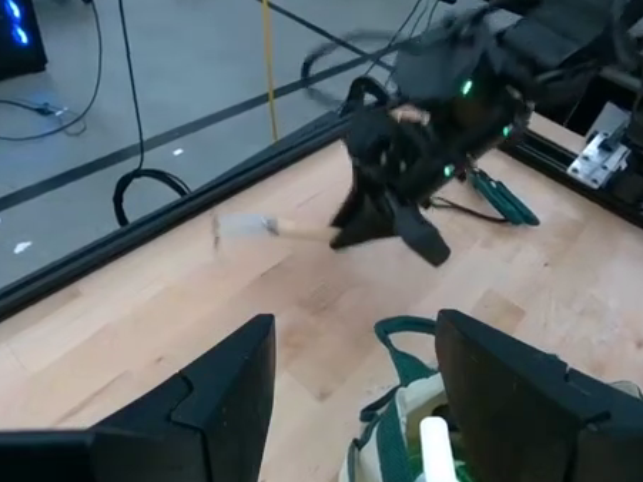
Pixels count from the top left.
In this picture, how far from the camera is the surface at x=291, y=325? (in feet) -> It's 1.5 feet away.
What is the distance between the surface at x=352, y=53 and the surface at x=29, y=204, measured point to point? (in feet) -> Just about 7.5 feet.
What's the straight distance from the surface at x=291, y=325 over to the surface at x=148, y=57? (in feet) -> approx 8.4 feet
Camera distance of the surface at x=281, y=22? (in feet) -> Roughly 10.8 feet.
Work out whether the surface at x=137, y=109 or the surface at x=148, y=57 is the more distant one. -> The surface at x=148, y=57 is more distant.
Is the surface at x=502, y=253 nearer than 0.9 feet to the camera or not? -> no
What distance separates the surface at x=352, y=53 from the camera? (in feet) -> Its depth is about 10.4 feet.
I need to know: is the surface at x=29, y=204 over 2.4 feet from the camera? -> yes
